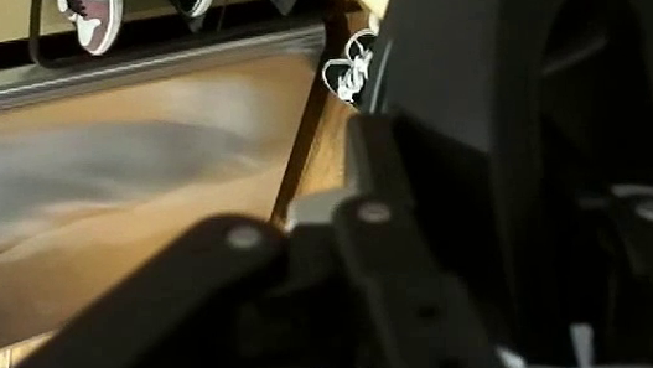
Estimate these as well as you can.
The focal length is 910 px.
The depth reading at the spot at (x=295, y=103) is 1.96 metres.
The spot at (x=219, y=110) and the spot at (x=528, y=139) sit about 1.73 metres from each other.
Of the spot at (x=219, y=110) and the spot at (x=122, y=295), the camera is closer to the spot at (x=122, y=295).
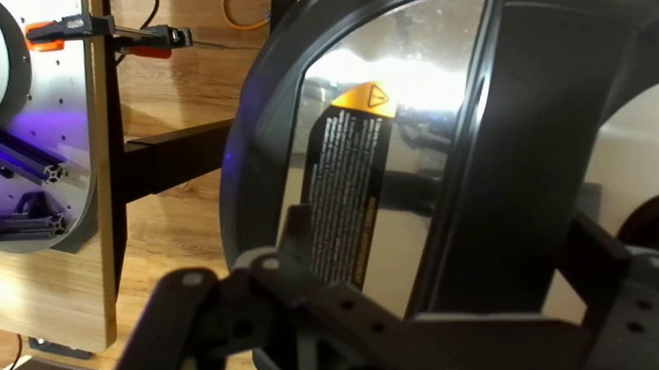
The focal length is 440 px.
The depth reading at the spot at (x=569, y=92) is 0.13 metres.
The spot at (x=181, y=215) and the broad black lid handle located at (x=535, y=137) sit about 1.56 metres from each other.
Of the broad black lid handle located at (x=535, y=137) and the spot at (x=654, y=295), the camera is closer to the spot at (x=654, y=295).
